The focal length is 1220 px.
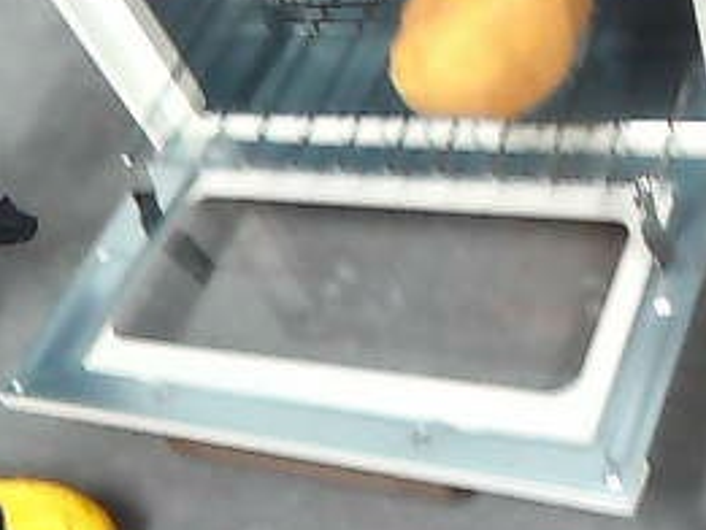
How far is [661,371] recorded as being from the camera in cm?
43.4

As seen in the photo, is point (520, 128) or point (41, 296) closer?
point (520, 128)

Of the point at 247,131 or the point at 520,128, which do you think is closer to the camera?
the point at 520,128

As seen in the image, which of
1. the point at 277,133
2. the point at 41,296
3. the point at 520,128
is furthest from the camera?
the point at 41,296

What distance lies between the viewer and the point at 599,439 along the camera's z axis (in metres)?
0.419

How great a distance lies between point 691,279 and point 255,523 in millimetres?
202

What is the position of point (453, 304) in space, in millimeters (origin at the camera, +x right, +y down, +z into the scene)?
(45, 18, 543)

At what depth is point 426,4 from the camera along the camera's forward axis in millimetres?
465

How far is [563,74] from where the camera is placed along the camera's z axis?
471mm

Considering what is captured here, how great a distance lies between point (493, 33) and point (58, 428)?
0.924 ft

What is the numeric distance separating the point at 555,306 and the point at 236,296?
161mm

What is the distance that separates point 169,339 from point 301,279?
0.231 ft

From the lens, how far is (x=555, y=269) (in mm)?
534

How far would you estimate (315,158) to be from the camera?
1.894 feet

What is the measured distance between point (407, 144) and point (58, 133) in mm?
266

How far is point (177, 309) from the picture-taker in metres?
0.603

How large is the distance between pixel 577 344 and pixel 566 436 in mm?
84

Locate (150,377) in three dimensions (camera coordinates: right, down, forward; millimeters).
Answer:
(-85, 47, 519)

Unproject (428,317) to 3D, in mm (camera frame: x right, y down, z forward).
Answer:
(34, 24, 541)

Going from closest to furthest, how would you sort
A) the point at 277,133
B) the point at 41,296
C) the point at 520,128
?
the point at 520,128, the point at 277,133, the point at 41,296

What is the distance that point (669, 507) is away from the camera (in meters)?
0.440

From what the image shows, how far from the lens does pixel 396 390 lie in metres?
0.466
